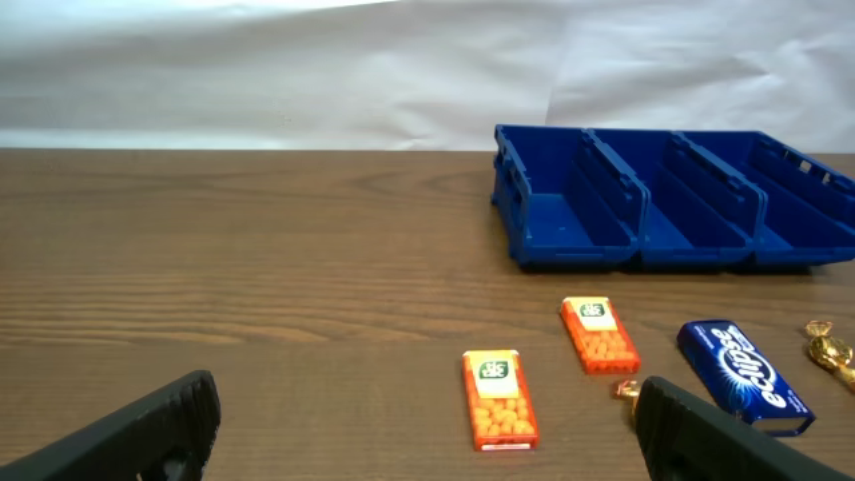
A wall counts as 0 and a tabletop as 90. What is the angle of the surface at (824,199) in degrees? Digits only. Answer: 1
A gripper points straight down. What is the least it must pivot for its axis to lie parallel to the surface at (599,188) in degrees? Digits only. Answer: 4
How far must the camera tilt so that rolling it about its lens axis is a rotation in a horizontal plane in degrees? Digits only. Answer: 56
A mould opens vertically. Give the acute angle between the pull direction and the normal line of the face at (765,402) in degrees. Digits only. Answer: 6
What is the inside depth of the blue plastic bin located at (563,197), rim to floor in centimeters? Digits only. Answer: 7.9
